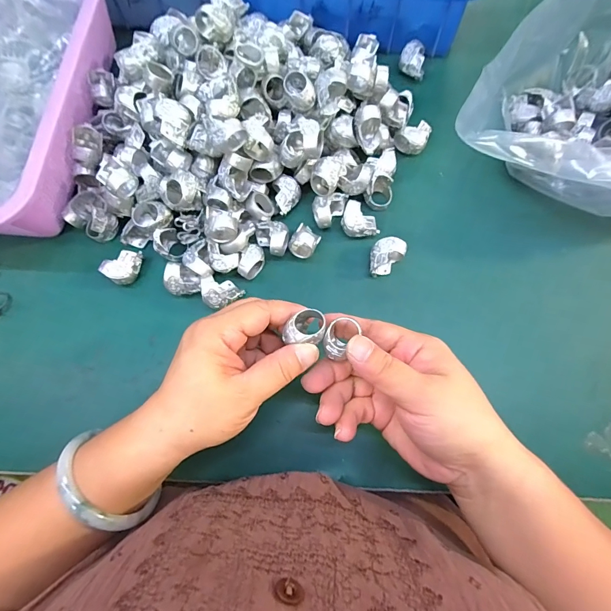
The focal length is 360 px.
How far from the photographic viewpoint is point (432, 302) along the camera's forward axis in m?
0.32

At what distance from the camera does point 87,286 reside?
331mm

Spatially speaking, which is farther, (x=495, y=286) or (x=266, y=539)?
(x=495, y=286)

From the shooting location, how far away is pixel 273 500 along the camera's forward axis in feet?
0.72

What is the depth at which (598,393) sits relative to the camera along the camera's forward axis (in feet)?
0.95

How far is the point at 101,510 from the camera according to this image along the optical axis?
0.688ft

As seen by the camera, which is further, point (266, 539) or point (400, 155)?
point (400, 155)

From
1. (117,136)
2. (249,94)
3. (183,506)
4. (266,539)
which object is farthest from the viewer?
(117,136)

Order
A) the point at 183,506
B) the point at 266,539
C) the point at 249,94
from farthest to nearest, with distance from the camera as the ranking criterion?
the point at 249,94 > the point at 183,506 > the point at 266,539

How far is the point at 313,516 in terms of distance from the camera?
20.5 centimetres

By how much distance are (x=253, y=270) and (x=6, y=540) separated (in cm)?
23.5

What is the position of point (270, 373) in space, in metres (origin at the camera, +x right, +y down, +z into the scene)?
(-0.021, 0.041, 0.218)

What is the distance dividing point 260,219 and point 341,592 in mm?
266

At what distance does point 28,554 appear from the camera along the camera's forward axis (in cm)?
20.6

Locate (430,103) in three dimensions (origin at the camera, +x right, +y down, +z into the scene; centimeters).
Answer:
(13.0, -21.0, 37.6)

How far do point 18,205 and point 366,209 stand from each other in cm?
27.9

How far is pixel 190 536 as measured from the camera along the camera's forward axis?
0.19 metres

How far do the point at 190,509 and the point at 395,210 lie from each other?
290 millimetres

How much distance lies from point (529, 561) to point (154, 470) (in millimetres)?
225

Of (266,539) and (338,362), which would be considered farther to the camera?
(338,362)

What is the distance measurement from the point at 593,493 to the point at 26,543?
381mm

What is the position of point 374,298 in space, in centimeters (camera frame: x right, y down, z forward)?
(6.1, -0.6, 31.9)

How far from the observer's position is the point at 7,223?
0.26 meters
